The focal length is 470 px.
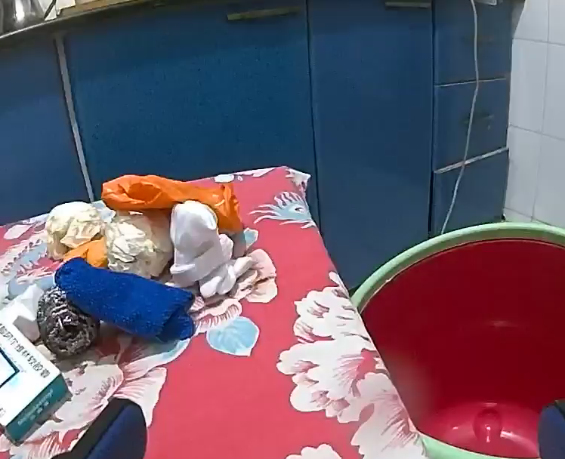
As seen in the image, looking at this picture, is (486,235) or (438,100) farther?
(438,100)

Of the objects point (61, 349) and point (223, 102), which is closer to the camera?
point (61, 349)

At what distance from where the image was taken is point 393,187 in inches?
45.29

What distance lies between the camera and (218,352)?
10.47 inches

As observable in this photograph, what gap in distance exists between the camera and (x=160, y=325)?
0.880 feet

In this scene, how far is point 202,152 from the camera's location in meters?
0.84

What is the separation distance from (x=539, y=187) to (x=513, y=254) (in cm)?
116.7

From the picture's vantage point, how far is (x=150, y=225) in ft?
1.10

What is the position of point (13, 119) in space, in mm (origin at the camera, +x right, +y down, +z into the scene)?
(-428, -179, 633)

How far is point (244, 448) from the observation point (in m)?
0.20

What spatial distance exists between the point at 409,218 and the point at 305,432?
1081mm

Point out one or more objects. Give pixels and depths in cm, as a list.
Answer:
- red bucket (507, 328): 41.2 cm

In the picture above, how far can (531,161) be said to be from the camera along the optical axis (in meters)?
1.34

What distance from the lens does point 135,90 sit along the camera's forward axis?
2.402 feet

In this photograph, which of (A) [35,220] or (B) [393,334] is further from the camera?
(A) [35,220]

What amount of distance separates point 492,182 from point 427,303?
1143 mm

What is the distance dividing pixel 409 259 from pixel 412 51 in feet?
2.67

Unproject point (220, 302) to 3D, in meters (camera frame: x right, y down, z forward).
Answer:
(-0.043, 0.049, 0.313)
